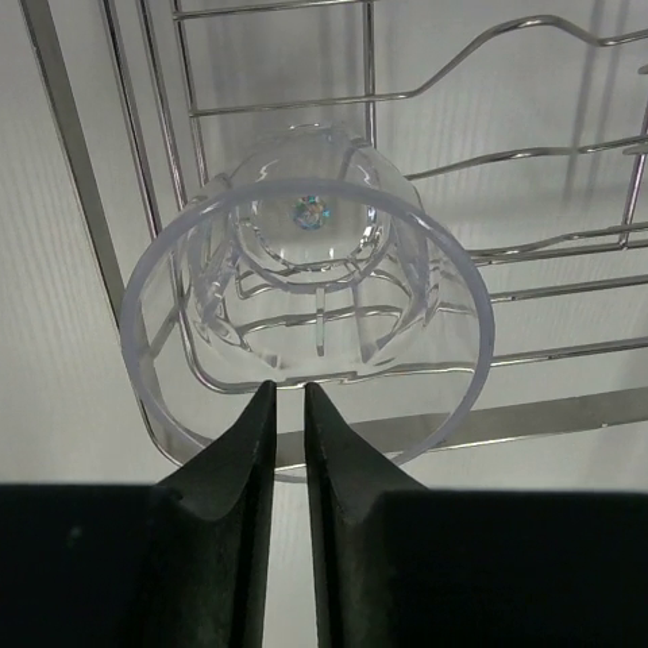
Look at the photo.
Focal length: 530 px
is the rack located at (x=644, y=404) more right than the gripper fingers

Yes.

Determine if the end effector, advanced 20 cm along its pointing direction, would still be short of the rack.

No.

